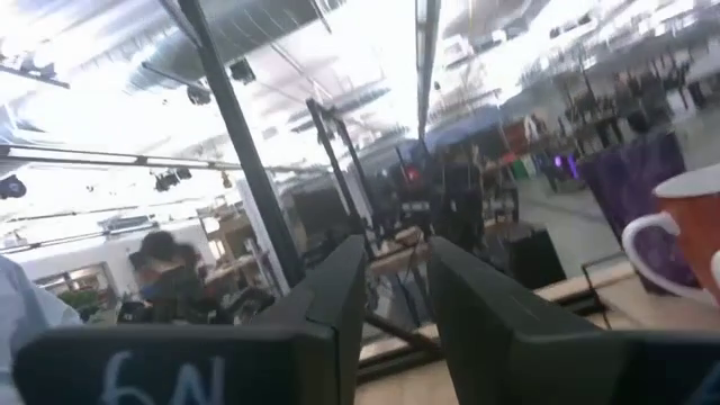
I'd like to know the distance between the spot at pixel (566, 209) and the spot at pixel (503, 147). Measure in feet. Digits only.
2.7
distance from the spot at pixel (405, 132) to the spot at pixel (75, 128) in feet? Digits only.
10.2
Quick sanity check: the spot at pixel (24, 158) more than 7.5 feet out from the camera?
yes
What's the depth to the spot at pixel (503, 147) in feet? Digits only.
12.0
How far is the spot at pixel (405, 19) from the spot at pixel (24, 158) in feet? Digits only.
12.1
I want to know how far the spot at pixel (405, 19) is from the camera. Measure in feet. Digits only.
11.2
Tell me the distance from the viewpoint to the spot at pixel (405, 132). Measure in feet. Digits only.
12.4
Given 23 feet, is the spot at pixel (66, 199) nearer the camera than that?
yes
